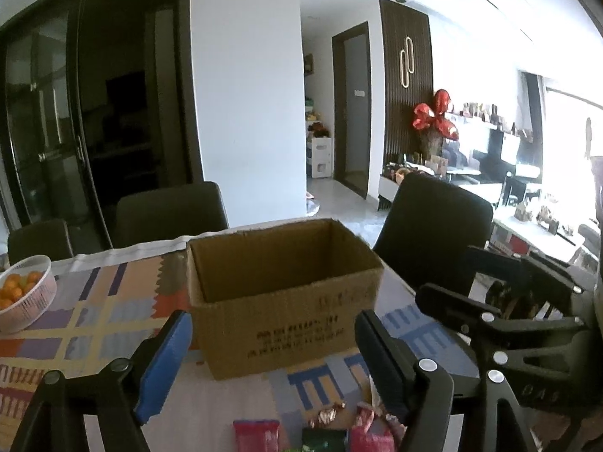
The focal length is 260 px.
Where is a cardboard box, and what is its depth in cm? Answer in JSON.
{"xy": [285, 291], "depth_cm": 26.8}
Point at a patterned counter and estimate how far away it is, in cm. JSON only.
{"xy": [78, 330], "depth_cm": 39.6}
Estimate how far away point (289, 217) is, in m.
1.653
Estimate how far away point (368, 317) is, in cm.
10.2
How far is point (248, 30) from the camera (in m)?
1.034
